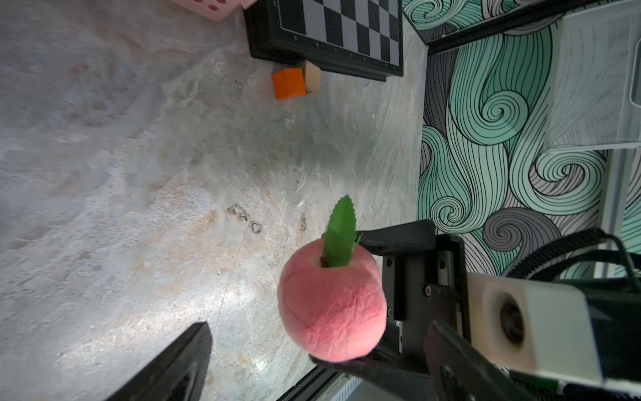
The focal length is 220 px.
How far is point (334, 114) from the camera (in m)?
0.393
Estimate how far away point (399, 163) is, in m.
0.613
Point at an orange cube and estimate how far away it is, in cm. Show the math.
Location: (288, 80)
Edges: (273, 85), (304, 79)
Apparent span = sqrt((304 - 273)**2 + (85 - 79)**2) = 32 px
Actual span ~ 4.0 cm
Distance = focal length * actual span / apparent span = 220 * 4.0 / 32 = 27.5 cm
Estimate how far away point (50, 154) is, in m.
0.164
